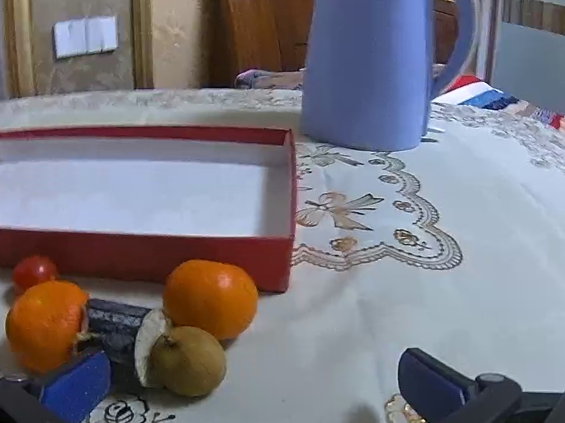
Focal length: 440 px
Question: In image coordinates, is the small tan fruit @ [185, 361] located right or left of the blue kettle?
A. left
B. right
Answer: A.

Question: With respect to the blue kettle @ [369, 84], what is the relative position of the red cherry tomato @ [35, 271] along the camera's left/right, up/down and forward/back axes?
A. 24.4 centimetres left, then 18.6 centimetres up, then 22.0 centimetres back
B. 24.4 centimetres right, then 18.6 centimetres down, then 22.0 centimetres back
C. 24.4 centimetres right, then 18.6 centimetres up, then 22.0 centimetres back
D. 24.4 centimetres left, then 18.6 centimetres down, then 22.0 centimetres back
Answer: D.

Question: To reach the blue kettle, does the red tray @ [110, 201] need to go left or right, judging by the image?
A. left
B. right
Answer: B.

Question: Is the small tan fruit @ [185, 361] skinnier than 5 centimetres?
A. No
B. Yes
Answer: B.

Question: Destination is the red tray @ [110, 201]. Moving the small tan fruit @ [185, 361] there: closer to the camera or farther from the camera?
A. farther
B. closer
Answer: A.

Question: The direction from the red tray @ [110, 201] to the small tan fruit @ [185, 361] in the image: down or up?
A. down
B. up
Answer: A.

